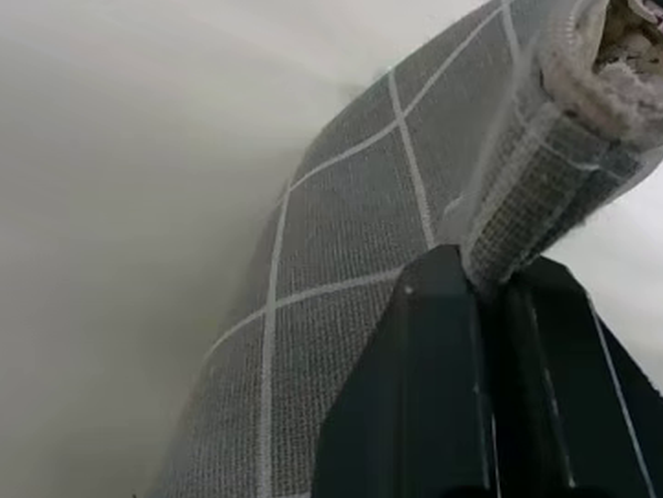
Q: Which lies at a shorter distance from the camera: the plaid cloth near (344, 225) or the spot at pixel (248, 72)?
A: the plaid cloth near (344, 225)
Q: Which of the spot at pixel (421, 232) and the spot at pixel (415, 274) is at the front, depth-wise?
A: the spot at pixel (415, 274)
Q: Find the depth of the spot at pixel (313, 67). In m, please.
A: ~0.319 meters
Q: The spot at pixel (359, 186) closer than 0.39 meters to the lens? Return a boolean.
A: true
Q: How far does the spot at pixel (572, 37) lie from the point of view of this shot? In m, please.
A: ~0.068 meters
